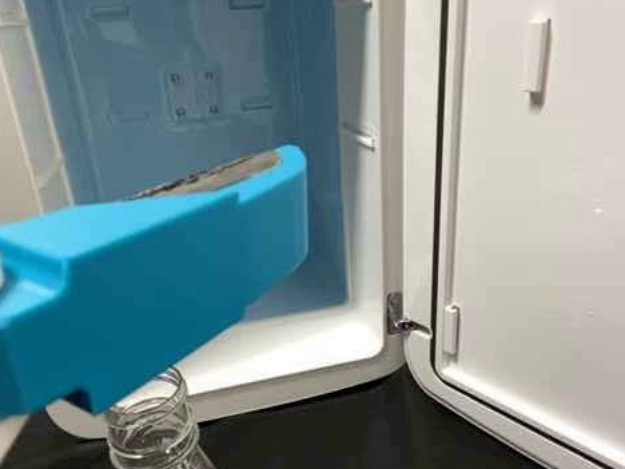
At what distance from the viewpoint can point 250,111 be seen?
1.829 ft

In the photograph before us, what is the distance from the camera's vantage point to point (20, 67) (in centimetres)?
34.6

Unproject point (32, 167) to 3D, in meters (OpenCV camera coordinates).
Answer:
(-0.159, -0.038, 0.339)

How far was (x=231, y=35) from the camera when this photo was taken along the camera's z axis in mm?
525

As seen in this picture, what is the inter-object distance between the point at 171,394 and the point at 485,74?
9.01 inches

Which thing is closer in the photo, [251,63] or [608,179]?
[608,179]

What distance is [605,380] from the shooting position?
310mm

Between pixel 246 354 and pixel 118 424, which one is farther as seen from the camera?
pixel 246 354

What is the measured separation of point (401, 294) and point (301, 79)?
228 millimetres

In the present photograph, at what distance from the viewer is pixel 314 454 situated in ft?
1.268

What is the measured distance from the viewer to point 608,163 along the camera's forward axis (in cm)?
27.9

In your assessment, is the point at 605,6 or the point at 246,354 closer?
the point at 605,6

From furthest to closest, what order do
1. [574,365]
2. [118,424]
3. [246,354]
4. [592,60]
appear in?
[246,354] → [574,365] → [592,60] → [118,424]

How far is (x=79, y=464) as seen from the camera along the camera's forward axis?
0.393 m

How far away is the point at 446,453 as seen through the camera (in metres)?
0.377

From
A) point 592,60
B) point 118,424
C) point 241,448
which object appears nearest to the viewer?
point 118,424

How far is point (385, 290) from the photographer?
42.0 centimetres

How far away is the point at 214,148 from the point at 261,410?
25.6cm

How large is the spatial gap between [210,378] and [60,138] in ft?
0.701

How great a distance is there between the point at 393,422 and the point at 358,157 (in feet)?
0.633

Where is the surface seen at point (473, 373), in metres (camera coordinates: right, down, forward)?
(0.108, 0.094, 0.386)

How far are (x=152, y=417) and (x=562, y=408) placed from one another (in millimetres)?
234

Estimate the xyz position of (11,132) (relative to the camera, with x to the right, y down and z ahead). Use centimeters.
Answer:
(-16.3, -5.5, 32.5)
